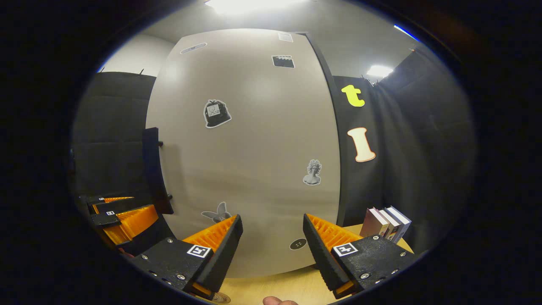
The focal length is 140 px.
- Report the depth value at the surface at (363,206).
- 716 millimetres
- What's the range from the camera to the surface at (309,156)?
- 231 millimetres
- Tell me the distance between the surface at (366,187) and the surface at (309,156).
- 811 millimetres
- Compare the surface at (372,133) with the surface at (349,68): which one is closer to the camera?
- the surface at (372,133)
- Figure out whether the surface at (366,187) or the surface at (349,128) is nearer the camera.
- the surface at (366,187)
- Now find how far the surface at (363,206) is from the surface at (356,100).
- 987 millimetres
